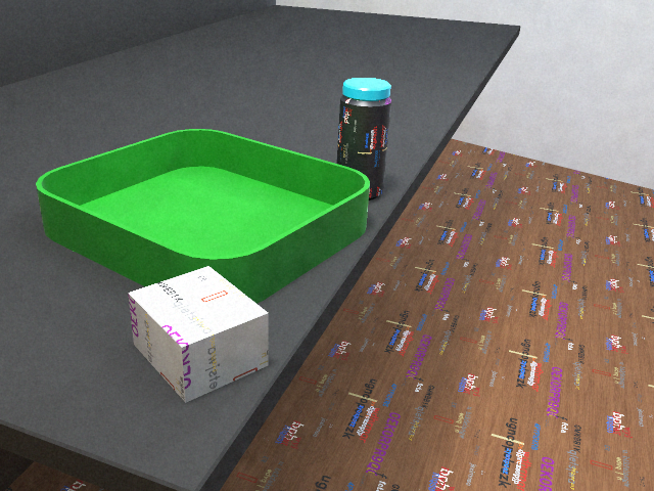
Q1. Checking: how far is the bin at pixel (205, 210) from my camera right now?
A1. 77.8 cm

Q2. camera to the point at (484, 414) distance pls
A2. 179.9 cm

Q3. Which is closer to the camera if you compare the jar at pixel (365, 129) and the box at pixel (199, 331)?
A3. The box

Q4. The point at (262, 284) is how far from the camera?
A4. 60.5 cm

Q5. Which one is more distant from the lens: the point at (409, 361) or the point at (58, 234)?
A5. The point at (409, 361)

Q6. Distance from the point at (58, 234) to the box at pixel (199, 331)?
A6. 29.5 cm

